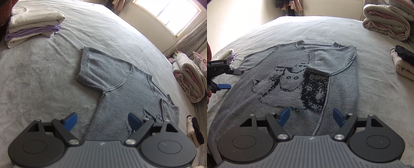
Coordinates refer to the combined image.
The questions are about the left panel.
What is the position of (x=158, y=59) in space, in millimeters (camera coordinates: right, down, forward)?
(495, -272, 714)

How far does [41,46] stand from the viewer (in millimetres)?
194

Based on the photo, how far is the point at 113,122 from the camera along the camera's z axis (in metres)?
0.190

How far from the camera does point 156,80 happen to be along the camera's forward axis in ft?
1.399

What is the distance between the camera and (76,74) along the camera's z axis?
20.5 cm

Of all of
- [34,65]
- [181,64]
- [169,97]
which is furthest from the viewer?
[181,64]

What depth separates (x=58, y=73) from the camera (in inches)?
7.20

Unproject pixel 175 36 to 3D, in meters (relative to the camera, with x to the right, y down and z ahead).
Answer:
(1.746, -1.303, 1.523)

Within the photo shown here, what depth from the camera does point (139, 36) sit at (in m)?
0.849

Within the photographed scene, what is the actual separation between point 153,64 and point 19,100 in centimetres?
66.0

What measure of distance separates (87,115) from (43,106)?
0.255ft

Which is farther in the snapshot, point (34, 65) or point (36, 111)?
point (34, 65)

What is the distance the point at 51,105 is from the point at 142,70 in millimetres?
355

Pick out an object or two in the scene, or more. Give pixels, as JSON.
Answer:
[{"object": "bright window", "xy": [173, 16]}]

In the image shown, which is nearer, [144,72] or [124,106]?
[124,106]

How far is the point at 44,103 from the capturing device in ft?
0.458

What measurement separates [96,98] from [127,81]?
0.446ft

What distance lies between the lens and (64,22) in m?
0.312
